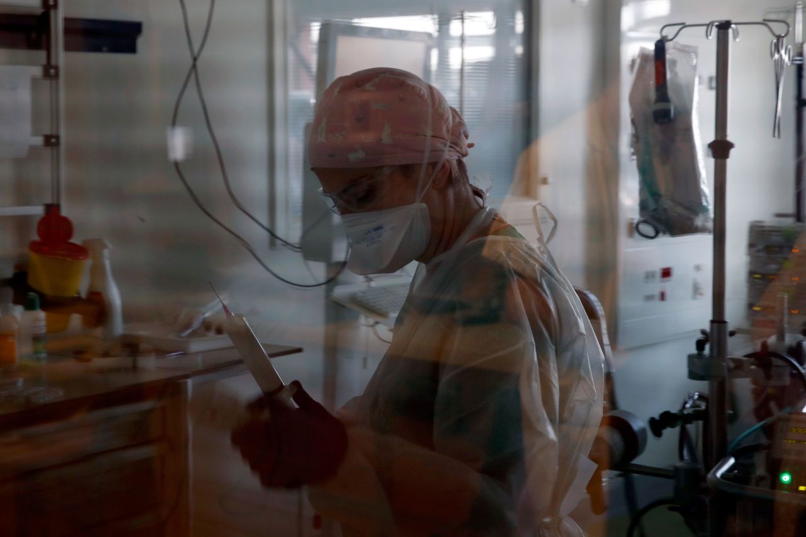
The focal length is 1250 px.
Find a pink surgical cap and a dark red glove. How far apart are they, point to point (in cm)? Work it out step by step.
Pink surgical cap: pixel (385, 123), depth ≈ 171.1 cm
Dark red glove: pixel (292, 441), depth ≈ 164.6 cm
Difference in the image plane ≈ 44.4 cm
Depth difference = 171.1 − 164.6 = 6.5 cm
Total distance = √(difference in the image plane² + depth difference²) = √(44.4² + 6.5²) = 44.9 cm
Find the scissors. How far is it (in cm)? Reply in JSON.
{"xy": [780, 72], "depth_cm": 268.2}
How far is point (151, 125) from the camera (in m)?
2.570
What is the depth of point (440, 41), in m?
2.948
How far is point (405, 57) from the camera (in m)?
2.835
